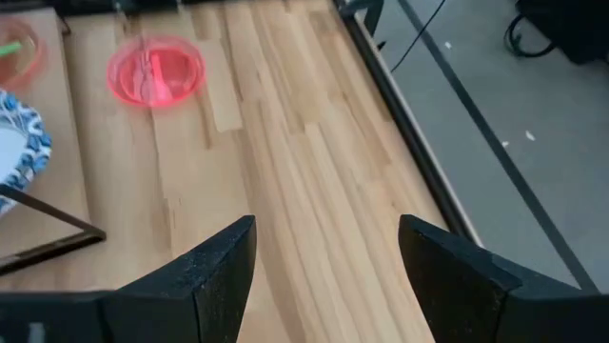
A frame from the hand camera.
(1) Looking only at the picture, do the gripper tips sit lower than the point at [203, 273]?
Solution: No.
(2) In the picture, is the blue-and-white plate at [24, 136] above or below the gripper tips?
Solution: Above.
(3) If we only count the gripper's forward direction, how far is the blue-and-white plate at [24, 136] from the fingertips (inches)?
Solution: 9.7 in.
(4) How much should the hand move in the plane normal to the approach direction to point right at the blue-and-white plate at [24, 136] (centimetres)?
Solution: 33.0 cm left; 2.8 cm down.
